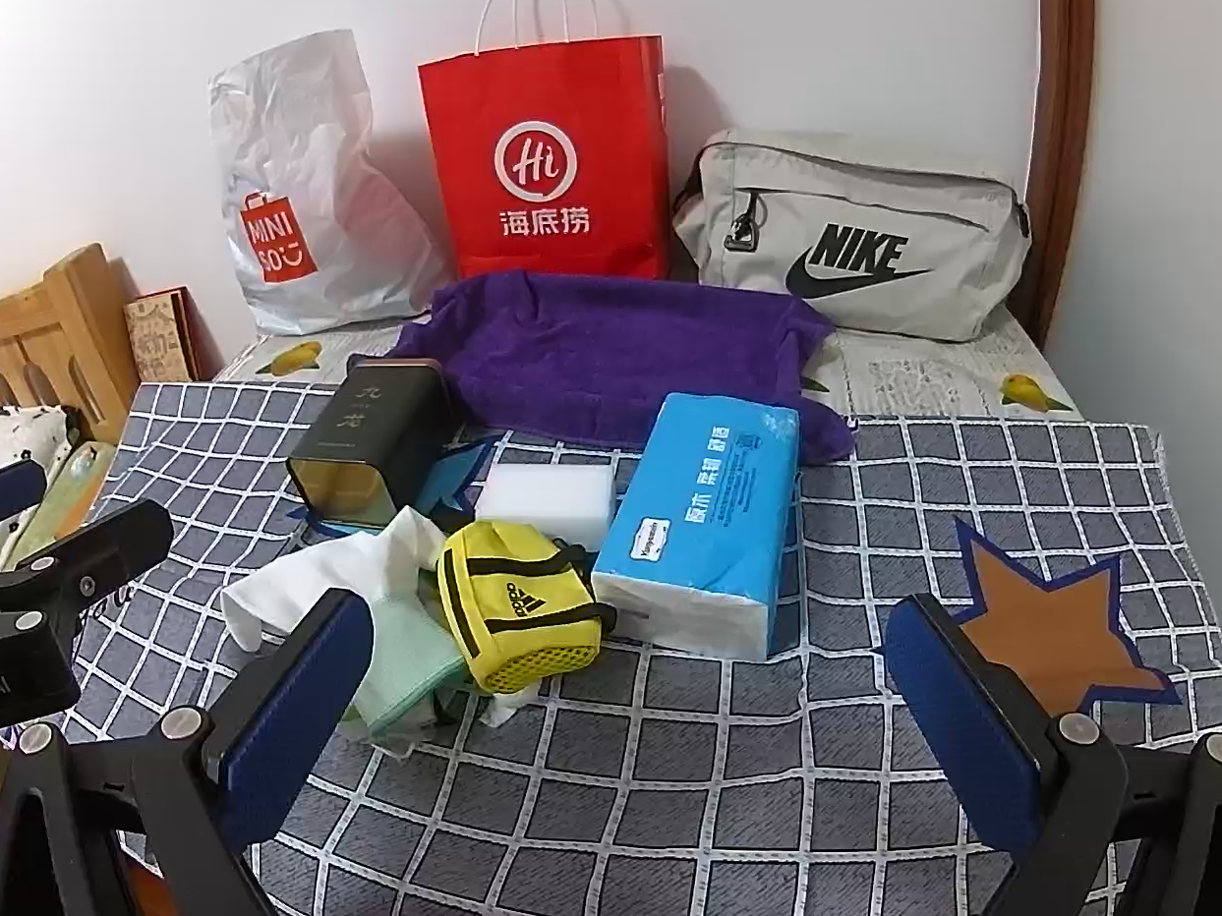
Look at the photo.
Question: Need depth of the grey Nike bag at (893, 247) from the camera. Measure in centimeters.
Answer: Around 52 centimeters.

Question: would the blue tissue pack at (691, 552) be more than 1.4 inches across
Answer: Yes.

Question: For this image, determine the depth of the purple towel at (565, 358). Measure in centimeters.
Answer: Around 54 centimeters.

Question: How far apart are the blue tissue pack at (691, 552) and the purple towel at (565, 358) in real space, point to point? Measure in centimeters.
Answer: Around 29 centimeters.

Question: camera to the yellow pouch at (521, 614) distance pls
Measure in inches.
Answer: Around 11 inches.

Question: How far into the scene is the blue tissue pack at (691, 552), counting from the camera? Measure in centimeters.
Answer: Around 29 centimeters.

